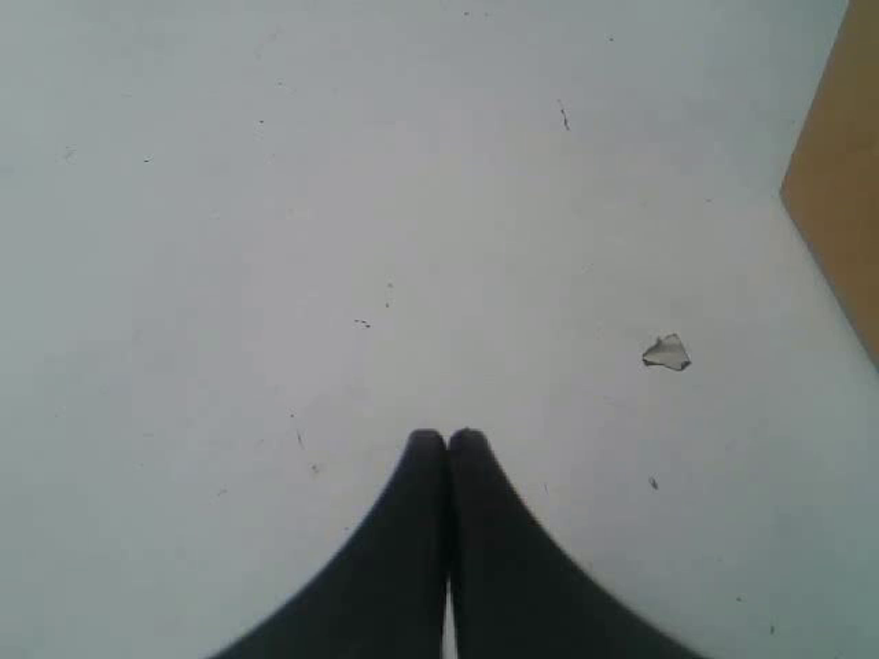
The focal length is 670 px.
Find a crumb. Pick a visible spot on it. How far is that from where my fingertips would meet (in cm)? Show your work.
Where the fingertips would meet: pixel (446, 479), depth ~ 12.0 cm
Crumb: pixel (666, 352), depth ~ 31.2 cm
Ahead = object depth - fingertip depth = 31.2 - 12.0 = 19.2 cm
Right of the fingertips ~ 10.4 cm
Down from the fingertips ~ -0.7 cm
Distance = sqrt(ahead**2 + right**2 + down**2) = sqrt(19.2**2 + 10.4**2 + (-0.7)**2) = 21.8 cm
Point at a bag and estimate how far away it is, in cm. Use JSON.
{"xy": [841, 180], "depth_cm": 31.6}
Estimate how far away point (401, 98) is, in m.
0.503
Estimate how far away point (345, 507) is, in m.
0.257
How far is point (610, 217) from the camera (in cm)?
38.9
